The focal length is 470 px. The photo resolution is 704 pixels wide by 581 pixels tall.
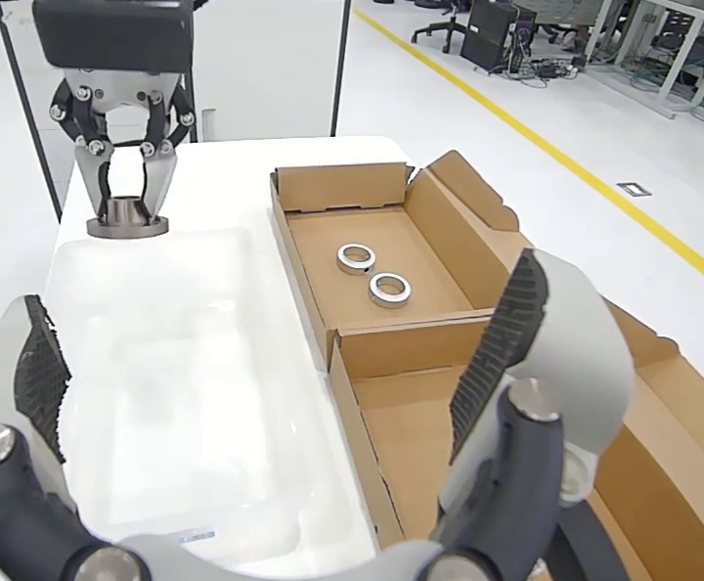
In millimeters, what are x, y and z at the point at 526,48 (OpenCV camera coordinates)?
(1318, -1860, 3662)

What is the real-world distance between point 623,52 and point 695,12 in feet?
2.916

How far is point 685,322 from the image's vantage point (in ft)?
5.720

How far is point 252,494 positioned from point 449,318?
245 mm

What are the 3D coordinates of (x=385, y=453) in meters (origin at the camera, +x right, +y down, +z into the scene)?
(0.025, 0.145, 0.434)

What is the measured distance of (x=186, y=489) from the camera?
38.0 cm

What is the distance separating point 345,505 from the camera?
0.396m

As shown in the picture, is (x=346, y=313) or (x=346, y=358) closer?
(x=346, y=358)

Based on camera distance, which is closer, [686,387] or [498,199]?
[686,387]

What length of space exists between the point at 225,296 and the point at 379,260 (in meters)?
0.213

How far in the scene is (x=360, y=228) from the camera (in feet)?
2.273

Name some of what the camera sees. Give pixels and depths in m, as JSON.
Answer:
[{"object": "round grey metal flanged bushing", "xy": [126, 226], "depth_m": 0.299}]

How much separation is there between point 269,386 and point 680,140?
343.2 cm

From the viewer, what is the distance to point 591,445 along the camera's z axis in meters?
0.088

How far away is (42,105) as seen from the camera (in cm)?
93.8

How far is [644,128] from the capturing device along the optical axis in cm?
307.5

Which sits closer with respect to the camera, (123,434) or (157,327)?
(123,434)

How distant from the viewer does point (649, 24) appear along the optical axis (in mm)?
3942
